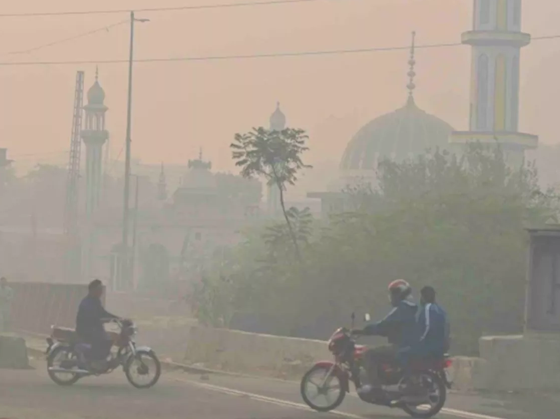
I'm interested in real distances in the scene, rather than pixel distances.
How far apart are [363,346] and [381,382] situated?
57cm

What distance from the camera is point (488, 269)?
29918mm

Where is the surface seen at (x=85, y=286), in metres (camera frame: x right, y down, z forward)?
(-5.58, 2.21, 45.49)

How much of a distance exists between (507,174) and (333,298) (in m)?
18.9

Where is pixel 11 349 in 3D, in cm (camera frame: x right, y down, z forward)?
(-452, 237, 2668)

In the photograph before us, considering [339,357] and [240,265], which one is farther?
[240,265]

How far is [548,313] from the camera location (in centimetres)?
2284

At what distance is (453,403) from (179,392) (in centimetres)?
353

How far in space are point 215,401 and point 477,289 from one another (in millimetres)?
11784

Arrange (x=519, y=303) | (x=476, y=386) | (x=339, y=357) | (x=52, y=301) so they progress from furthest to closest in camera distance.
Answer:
(x=52, y=301), (x=519, y=303), (x=476, y=386), (x=339, y=357)

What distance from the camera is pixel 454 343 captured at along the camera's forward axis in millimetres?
28550

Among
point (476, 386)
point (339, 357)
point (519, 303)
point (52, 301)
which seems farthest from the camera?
point (52, 301)

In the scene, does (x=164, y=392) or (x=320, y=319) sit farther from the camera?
(x=320, y=319)

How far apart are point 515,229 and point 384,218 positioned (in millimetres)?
2771

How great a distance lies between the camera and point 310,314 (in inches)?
1273

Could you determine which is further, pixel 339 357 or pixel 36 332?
pixel 36 332

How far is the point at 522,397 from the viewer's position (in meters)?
20.3

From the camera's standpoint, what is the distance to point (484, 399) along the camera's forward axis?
1987 centimetres

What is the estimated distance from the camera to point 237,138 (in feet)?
113

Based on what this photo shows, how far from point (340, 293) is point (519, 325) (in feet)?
14.7

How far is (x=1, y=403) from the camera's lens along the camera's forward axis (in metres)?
17.8

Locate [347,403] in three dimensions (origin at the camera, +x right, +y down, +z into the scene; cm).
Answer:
(81, 232, 1886)

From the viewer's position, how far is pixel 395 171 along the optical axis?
5381 cm
